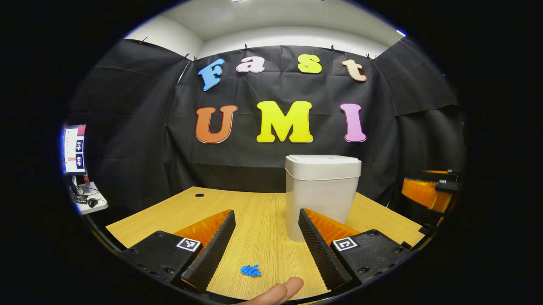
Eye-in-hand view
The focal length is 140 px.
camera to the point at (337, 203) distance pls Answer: 27.8 cm
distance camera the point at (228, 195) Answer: 67.0 cm
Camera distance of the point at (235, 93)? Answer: 78.6 cm
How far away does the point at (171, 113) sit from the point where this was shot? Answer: 76.7 cm
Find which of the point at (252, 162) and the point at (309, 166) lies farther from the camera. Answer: the point at (252, 162)
